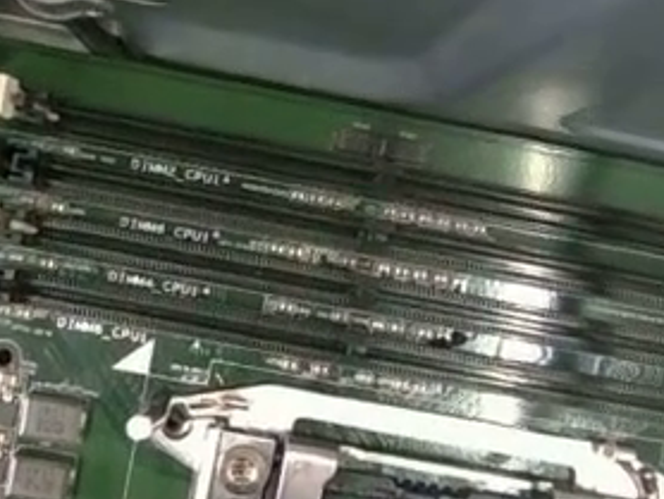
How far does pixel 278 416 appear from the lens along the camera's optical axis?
169 millimetres

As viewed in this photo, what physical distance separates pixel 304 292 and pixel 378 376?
0.020 meters

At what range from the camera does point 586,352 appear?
0.181 m

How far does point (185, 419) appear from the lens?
0.167 m

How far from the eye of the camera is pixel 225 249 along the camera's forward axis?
6.65 inches

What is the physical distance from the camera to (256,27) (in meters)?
0.156

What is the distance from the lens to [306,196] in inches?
6.76

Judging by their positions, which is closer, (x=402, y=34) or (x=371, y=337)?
(x=402, y=34)

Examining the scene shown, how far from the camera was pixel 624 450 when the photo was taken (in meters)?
0.179

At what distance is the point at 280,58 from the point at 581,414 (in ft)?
0.277

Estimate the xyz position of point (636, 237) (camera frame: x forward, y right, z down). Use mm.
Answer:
(183, 55, -2)

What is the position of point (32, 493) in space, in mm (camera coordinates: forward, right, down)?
(156, -51, 41)

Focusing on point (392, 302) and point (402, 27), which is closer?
point (402, 27)

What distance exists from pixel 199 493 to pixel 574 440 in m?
0.069

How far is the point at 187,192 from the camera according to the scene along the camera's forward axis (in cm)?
16.7

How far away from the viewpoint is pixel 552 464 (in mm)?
179

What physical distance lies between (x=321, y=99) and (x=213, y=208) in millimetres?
28

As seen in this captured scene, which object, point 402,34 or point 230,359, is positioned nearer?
point 402,34

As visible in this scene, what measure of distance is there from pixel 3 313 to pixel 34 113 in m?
0.036

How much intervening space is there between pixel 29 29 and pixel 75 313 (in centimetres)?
5.1

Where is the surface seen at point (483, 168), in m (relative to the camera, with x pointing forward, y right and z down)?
(0.179, 0.027, -0.015)
